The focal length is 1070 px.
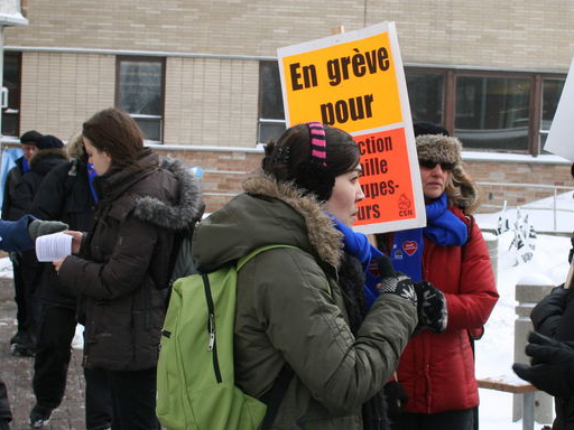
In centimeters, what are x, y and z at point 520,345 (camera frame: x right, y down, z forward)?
(155, 87, 706)

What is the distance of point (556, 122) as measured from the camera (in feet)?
14.2

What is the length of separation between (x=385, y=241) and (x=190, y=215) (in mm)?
963

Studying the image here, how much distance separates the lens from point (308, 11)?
2156 centimetres

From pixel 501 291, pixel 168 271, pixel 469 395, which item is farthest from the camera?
pixel 501 291

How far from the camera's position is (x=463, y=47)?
21.8m

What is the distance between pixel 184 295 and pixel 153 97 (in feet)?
62.7

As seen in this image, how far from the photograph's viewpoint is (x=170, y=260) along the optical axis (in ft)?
16.6

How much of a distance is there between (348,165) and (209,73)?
1864 centimetres

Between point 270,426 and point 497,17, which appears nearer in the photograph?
point 270,426

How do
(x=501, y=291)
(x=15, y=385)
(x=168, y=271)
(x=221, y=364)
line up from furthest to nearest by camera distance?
(x=501, y=291) → (x=15, y=385) → (x=168, y=271) → (x=221, y=364)

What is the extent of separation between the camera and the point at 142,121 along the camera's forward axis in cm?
2195

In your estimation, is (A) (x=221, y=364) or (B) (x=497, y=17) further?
(B) (x=497, y=17)

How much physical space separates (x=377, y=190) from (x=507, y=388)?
180cm

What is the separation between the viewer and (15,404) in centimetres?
802

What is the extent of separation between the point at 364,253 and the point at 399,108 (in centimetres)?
133

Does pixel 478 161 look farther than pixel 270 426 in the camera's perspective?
Yes

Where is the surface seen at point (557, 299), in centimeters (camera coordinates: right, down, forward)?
(98, 31, 383)

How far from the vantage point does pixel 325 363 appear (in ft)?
9.52

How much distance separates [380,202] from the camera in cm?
439

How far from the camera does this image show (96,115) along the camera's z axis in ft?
17.4

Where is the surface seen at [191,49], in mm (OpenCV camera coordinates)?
(-1900, -3286, 21516)

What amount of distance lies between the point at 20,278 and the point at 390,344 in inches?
299
